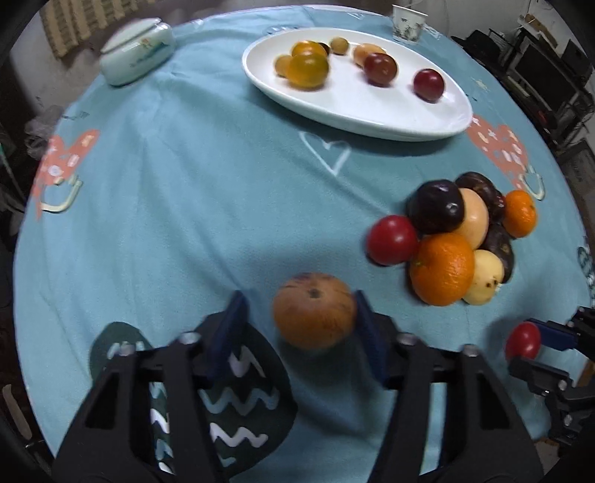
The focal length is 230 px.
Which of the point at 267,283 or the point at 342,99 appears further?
the point at 342,99

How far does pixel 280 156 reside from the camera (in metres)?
0.16

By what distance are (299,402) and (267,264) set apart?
8.6cm

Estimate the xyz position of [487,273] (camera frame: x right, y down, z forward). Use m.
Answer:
(0.118, 0.023, 0.104)

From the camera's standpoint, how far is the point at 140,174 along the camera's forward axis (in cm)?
15.6

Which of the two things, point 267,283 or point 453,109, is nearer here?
point 267,283

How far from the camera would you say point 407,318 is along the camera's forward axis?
0.12 meters

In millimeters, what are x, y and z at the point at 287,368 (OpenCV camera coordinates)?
(-6, 74, 112)

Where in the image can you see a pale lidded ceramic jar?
[138, 63]

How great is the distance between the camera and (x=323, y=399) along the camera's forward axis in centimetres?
10.6

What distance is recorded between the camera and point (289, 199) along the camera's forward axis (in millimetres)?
151

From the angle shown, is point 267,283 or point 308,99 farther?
point 308,99

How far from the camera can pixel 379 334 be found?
8.0 cm

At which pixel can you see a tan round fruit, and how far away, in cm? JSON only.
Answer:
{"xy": [314, 315], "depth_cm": 9.6}

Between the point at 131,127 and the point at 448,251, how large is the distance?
0.982 feet

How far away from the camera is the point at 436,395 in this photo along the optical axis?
104 millimetres

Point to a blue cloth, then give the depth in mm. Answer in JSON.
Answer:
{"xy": [208, 178], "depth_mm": 155}

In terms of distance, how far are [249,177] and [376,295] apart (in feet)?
0.38

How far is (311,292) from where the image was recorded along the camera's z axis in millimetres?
101

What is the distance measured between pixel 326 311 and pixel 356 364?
0.165 feet
